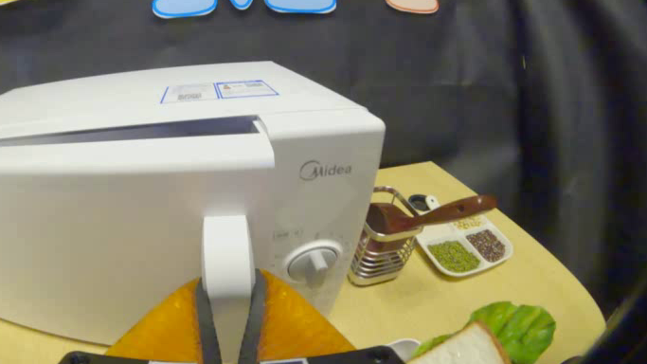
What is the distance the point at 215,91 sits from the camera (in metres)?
0.22

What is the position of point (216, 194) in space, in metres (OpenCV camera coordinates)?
(-0.053, 0.008, 0.144)

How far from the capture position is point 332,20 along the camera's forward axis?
534 millimetres

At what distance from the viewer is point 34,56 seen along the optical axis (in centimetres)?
29.7

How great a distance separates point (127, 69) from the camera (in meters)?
0.42

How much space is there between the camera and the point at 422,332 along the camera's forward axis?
0.33 metres

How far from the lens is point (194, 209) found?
0.474ft

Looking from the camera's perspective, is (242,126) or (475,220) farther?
(475,220)

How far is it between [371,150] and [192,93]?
5.74 inches

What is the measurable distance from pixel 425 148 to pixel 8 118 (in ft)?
2.65

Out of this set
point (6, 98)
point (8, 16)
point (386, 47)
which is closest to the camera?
point (6, 98)

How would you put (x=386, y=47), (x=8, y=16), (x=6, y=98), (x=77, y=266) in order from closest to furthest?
(x=77, y=266) → (x=6, y=98) → (x=8, y=16) → (x=386, y=47)

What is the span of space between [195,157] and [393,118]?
2.020 feet

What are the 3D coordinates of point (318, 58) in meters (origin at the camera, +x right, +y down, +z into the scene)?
(0.002, -0.277, 0.563)

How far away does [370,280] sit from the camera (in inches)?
15.43

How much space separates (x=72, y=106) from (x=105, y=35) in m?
0.34

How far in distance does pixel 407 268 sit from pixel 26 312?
1.594 ft

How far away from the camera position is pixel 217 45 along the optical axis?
18.76 inches

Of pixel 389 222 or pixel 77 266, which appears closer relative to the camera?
pixel 77 266

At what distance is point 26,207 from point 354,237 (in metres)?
0.23

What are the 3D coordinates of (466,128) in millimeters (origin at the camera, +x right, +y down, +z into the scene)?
(408, -146, 767)

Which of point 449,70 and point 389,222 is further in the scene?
point 449,70

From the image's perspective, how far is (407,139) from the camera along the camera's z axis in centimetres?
72.7
